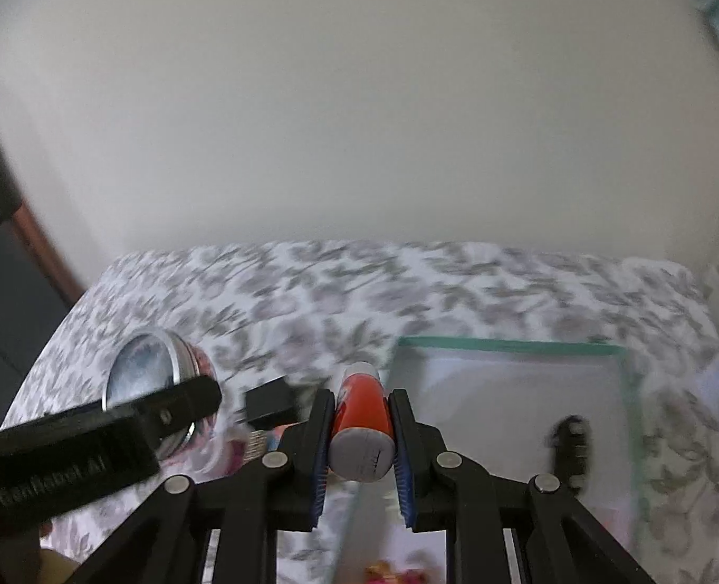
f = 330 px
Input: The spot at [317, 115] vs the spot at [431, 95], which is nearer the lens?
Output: spot at [431, 95]
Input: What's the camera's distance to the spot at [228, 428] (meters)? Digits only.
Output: 0.298
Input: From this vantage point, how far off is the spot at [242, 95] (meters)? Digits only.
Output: 0.400
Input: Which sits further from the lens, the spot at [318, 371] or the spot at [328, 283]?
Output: spot at [328, 283]
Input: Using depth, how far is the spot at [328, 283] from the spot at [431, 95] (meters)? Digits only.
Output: 0.277
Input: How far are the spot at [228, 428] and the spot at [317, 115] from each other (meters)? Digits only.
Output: 0.402
